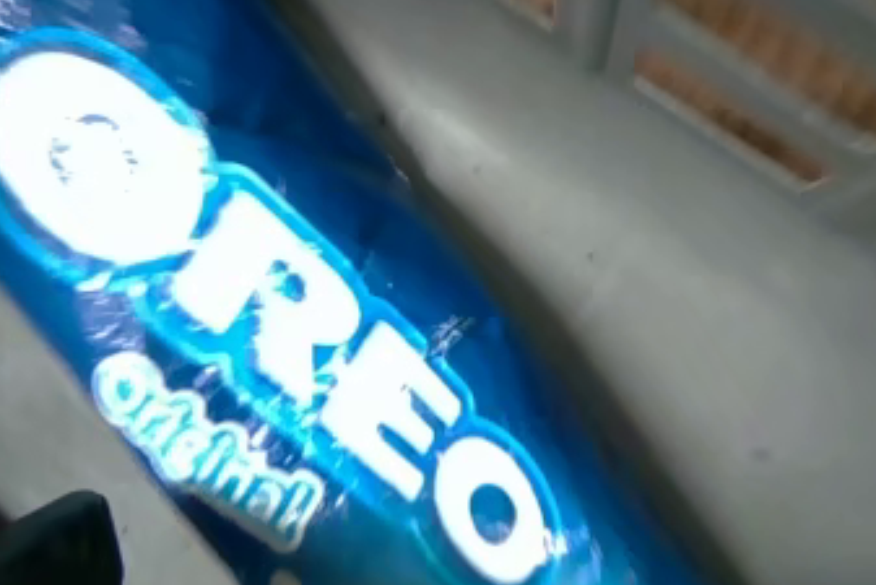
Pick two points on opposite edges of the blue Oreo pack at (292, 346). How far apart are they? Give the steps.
Physical span ~ 4.5 cm
Edges: (149, 462), (433, 234)
Span in the image = sqrt((433 - 149)**2 + (462 - 234)**2) = 364 px
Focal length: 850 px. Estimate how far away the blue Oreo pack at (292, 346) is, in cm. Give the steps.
Depth = focal length * physical span / span in the image = 850 * 4.5 / 364 = 10.5 cm
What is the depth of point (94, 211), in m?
0.101
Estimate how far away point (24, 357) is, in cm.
13.1
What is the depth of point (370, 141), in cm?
11.7
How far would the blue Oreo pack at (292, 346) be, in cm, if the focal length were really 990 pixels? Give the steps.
Depth = focal length * physical span / span in the image = 990 * 4.5 / 364 = 12.2 cm
